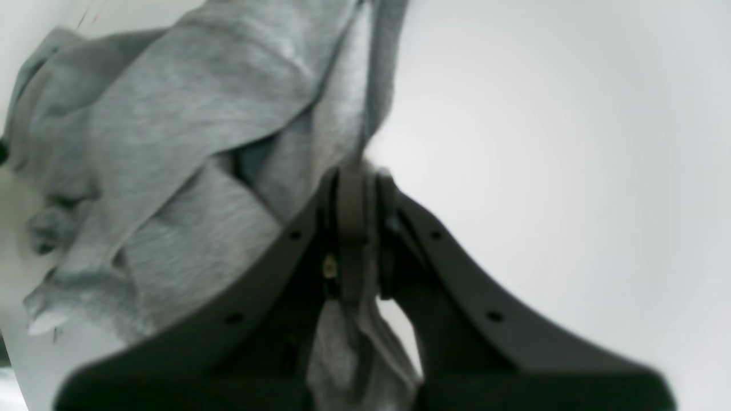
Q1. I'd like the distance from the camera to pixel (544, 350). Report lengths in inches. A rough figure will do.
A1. ~2 inches

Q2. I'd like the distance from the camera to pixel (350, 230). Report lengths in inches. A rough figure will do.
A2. ~4 inches

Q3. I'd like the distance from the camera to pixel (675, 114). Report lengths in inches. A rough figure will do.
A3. ~4 inches

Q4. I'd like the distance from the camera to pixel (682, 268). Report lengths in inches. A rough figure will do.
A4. ~4 inches

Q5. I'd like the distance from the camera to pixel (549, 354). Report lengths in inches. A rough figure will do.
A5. ~2 inches

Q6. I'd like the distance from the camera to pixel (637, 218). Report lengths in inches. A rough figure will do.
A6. ~4 inches

